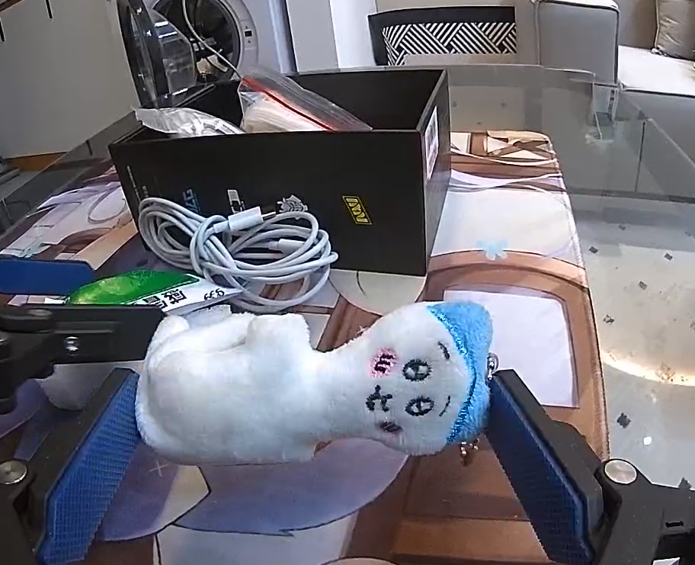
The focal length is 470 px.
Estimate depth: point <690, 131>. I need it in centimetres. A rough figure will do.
It's roughly 79 centimetres from the lens.

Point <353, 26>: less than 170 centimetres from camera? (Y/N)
Y

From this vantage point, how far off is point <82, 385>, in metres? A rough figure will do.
It's 0.17 metres away.

